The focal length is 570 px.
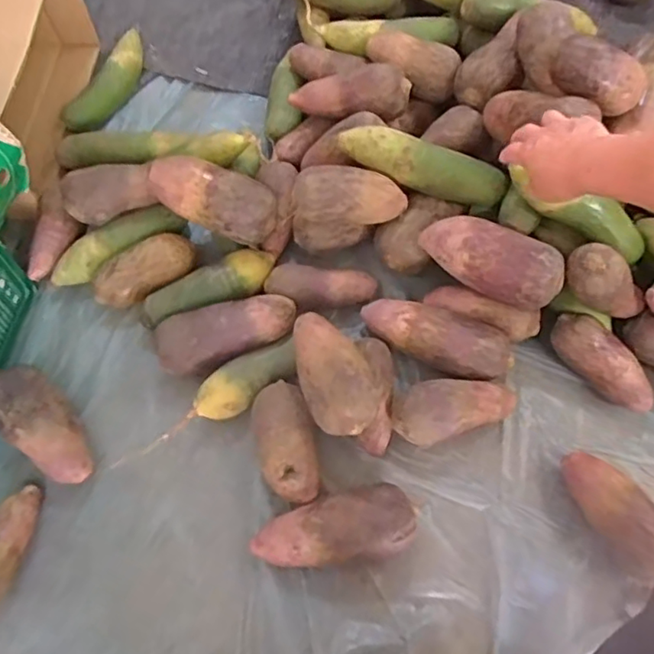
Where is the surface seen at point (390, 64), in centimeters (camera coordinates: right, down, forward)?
(8.8, -36.3, 78.9)

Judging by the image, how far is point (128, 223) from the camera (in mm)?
756

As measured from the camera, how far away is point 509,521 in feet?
2.150

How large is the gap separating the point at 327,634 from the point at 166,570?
190 mm

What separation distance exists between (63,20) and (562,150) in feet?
2.625

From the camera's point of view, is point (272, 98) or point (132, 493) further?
point (272, 98)

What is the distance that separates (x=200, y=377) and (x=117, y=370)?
0.102 m

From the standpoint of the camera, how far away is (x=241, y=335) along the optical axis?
0.683m

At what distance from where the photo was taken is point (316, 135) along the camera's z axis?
32.25 inches

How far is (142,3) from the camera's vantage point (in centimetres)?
100.9

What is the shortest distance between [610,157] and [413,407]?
0.319 meters

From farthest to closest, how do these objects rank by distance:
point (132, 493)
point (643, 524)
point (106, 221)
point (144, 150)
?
point (144, 150)
point (106, 221)
point (132, 493)
point (643, 524)

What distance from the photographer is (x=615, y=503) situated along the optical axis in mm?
608

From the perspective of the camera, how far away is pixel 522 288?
2.150ft

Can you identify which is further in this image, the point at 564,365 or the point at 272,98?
the point at 272,98

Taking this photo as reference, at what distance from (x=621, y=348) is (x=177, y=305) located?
0.549m

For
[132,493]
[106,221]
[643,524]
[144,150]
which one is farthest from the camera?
[144,150]

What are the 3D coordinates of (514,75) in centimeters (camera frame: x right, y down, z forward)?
(24.4, -32.7, 74.0)

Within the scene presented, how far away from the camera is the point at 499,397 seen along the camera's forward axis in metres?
0.674

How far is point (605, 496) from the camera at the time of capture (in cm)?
61.4

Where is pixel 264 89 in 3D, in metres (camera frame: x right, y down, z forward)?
(-0.100, -0.382, 0.917)

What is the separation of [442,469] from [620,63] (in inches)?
19.43
